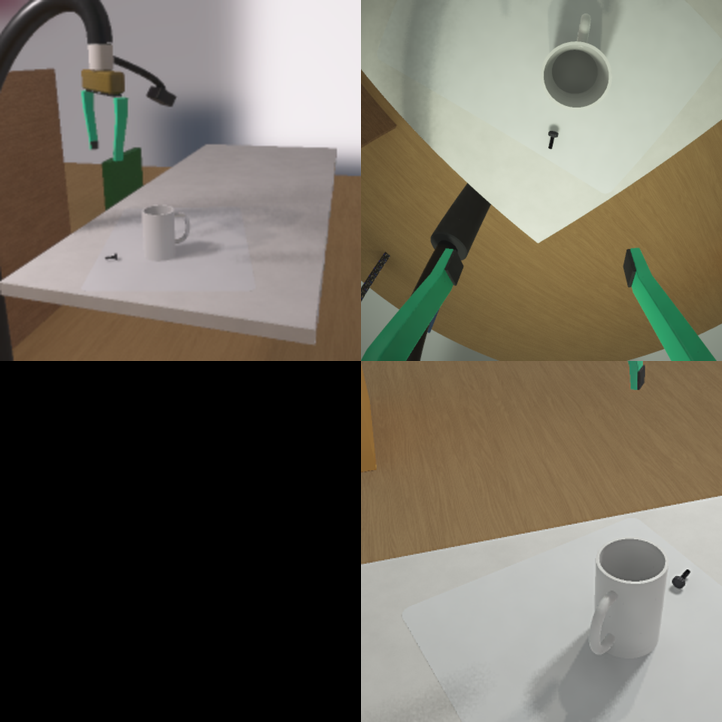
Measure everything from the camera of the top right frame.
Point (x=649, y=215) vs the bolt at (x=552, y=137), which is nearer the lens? The nearer one is the bolt at (x=552, y=137).
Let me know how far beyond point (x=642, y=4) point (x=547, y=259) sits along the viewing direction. Around 1.6 m, I think.
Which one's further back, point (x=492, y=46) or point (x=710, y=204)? Point (x=710, y=204) sits farther back.
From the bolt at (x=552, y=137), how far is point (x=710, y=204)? 1.7 m
